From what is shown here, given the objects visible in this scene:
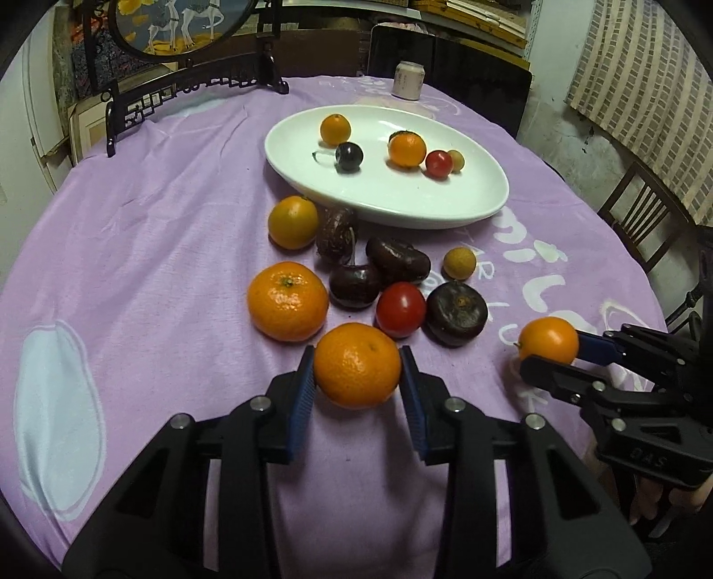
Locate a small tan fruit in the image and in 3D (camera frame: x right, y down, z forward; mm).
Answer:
(459, 264), at (74, -13, 186)

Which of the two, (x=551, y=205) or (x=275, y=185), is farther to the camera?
(x=551, y=205)

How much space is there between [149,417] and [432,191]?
293mm

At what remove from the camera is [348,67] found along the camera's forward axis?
0.963m

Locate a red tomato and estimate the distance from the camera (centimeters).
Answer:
(401, 310), 14.9 centimeters

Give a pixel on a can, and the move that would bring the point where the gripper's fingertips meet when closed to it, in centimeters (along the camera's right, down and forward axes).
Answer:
(408, 79), offset (11.3, -47.8, 33.9)

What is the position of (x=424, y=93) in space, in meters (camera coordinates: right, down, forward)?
(0.174, -0.484, 0.561)

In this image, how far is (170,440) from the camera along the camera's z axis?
5.5 centimetres

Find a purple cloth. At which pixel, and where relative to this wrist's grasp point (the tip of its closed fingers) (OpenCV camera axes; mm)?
(156, 232), offset (-170, -78, 55)

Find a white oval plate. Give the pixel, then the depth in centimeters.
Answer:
(468,196), 26.0 centimeters

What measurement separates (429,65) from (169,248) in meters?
2.785

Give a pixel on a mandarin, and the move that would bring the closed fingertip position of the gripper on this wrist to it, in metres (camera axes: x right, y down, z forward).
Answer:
[357, 366], offset (0.000, -0.003, -0.029)

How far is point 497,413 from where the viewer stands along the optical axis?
0.445 feet

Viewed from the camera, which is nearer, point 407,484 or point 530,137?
point 407,484

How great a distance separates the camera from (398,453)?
0.393ft

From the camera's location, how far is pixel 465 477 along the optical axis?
49 mm

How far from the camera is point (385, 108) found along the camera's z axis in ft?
1.092

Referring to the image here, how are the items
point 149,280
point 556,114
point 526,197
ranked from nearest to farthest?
point 149,280 < point 526,197 < point 556,114

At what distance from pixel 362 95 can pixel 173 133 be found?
382 millimetres

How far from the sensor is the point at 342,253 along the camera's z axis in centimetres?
17.2

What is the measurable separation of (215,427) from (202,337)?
86mm

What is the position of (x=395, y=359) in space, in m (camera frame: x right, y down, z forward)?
(0.016, 0.032, 0.110)

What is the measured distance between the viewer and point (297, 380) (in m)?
0.094
